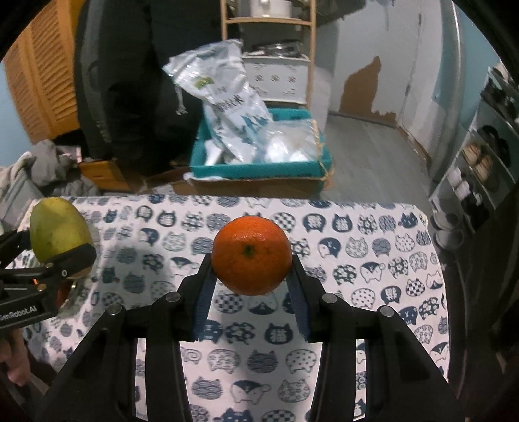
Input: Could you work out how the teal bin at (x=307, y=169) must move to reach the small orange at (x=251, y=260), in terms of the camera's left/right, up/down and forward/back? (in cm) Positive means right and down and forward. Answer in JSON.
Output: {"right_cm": -13.7, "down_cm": 12.2, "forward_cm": -37.4}
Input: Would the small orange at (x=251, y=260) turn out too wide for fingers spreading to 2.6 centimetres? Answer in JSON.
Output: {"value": true}
